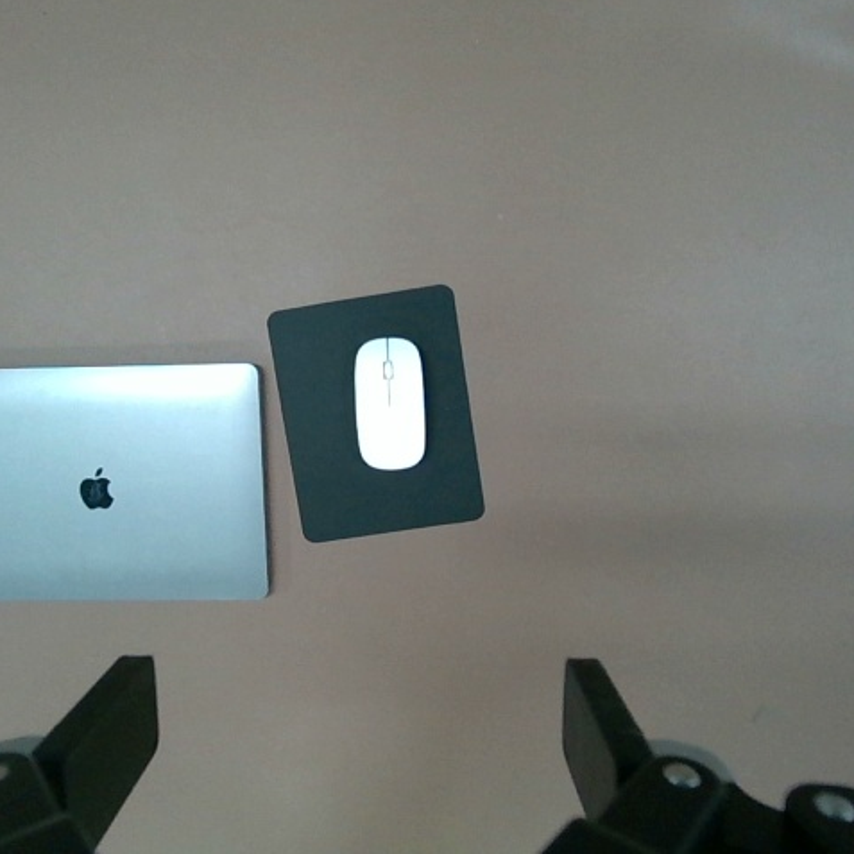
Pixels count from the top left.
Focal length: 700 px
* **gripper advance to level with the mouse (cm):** 43.1
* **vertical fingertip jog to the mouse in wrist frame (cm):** 8.3 up
